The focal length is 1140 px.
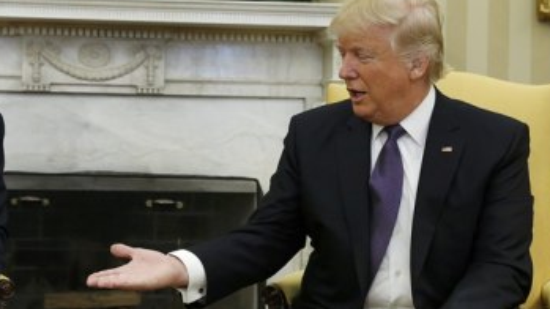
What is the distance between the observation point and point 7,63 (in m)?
4.14

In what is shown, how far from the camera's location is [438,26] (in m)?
2.44

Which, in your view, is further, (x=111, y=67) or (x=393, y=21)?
(x=111, y=67)

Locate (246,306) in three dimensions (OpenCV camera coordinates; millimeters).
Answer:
(-106, 574, 4286)

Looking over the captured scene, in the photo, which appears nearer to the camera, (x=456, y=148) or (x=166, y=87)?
(x=456, y=148)

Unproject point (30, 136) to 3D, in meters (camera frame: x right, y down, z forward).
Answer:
(-0.90, -0.07, 4.17)

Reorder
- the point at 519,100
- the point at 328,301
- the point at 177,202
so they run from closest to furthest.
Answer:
the point at 328,301 < the point at 519,100 < the point at 177,202

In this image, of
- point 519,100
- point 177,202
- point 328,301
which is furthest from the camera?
point 177,202

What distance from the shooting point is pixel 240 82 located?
4.31 m

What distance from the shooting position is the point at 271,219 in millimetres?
2488

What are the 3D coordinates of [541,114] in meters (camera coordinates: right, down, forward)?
(0.65, -0.10, 2.84)

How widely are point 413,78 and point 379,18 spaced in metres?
0.15

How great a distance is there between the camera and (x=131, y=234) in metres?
4.14

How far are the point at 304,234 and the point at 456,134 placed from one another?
40 cm

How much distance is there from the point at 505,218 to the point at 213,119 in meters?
2.11

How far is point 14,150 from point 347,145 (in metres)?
2.04

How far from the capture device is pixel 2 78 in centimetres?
413

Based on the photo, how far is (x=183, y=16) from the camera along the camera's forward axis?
13.4 ft

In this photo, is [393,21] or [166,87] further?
[166,87]

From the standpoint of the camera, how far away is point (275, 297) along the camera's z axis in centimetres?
252

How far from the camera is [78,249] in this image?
161 inches

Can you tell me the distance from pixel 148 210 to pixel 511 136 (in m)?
1.96

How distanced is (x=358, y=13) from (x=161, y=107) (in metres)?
1.96
